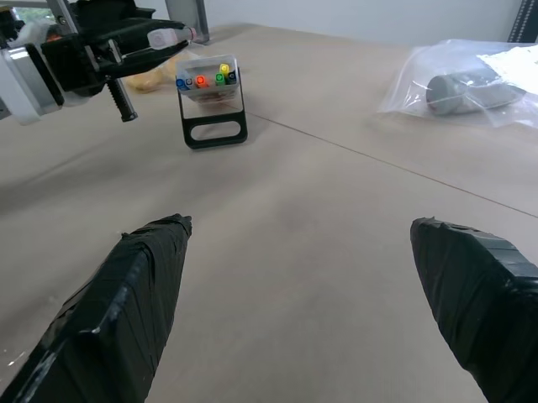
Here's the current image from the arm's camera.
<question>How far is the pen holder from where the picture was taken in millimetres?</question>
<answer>Approximately 382 millimetres.</answer>
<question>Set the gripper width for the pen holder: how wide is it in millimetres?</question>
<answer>Approximately 82 millimetres.</answer>
